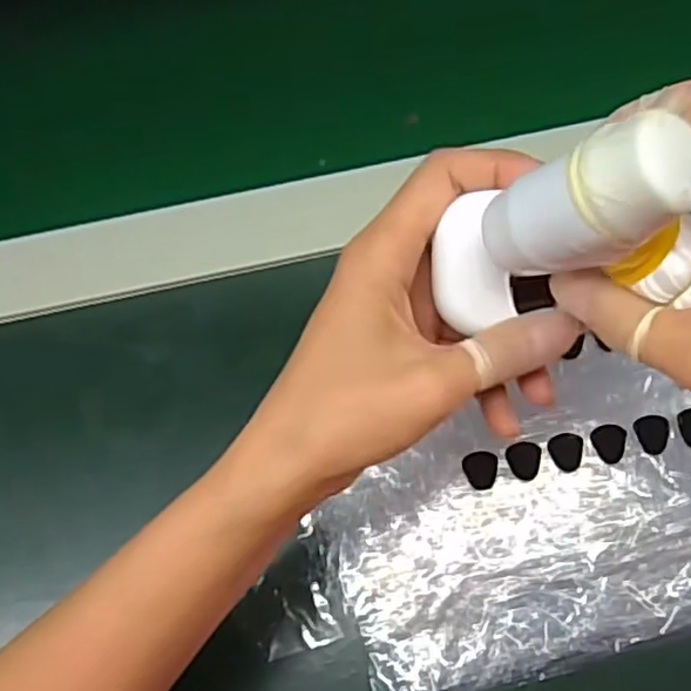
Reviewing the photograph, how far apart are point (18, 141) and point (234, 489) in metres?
0.671

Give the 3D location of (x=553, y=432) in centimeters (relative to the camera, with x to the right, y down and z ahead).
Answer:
(9.6, 4.0, 32.3)

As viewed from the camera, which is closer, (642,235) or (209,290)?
(642,235)

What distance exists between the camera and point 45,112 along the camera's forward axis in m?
0.816

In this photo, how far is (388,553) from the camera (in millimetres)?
327

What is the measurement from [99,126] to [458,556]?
67.4cm

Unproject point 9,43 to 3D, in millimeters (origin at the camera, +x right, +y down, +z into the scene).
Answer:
(-290, -264, 797)

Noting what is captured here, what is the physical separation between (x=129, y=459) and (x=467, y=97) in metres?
0.727

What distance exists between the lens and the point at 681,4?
83.3 cm

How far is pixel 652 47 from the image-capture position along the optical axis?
862 millimetres

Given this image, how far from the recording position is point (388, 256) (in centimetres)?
22.9

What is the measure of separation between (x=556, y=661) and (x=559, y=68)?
2.602 ft

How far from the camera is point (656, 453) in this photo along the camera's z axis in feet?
1.019

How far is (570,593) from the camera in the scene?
0.305 m

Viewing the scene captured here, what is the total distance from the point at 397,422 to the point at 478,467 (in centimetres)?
12.0

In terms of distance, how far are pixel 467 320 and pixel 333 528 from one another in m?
0.143

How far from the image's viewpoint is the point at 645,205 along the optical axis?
0.165 m

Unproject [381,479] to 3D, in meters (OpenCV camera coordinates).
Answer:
(0.019, 0.062, 0.334)

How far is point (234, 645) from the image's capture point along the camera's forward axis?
0.334 meters
